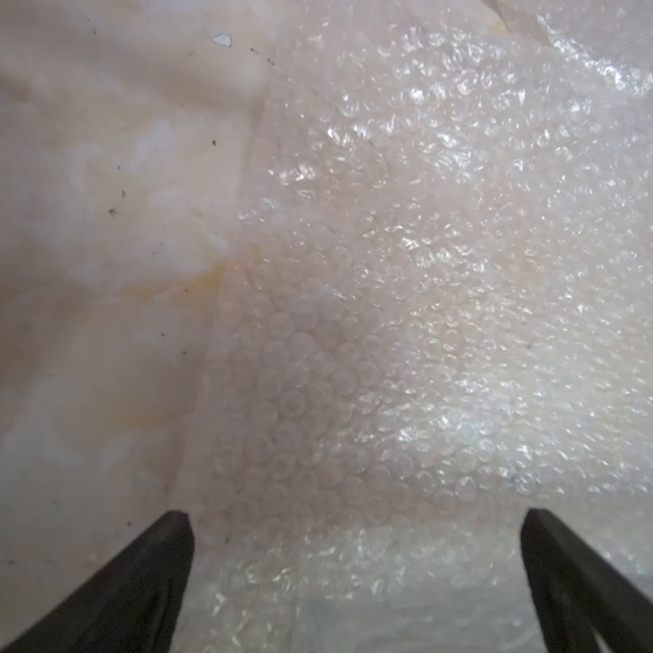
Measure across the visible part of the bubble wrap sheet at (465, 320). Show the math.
True span: about 25.3 cm
Opposite edges: (462, 30), (468, 586)
Span in the image = sqrt((468 - 462)^2 + (586 - 30)^2) = 556 px
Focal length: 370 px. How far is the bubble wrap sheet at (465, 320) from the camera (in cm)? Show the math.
Depth = focal length * true span / span in the image = 370 * 25.3 / 556 = 16.8 cm
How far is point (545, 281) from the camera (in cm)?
18.8
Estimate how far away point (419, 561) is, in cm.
14.7
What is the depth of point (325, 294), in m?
0.149
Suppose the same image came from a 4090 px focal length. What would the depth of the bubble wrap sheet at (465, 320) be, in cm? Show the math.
Depth = focal length * true span / span in the image = 4090 * 25.3 / 556 = 186.1 cm
